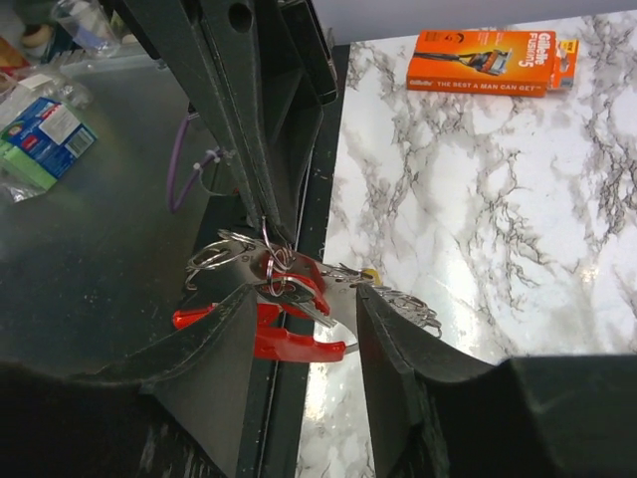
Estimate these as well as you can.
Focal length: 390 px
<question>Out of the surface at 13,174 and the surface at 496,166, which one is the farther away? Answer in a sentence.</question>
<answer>The surface at 13,174 is further.</answer>
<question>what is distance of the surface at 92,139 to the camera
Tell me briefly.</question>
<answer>About 62.7 cm.</answer>
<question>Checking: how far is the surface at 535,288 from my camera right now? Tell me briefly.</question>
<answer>Around 37.6 cm.</answer>
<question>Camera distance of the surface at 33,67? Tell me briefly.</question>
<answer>Somewhere near 66.5 cm.</answer>
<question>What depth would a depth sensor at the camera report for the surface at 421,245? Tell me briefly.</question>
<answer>Roughly 42.4 cm from the viewpoint.</answer>
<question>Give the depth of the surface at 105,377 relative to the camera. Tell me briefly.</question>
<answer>Approximately 6.4 cm.</answer>
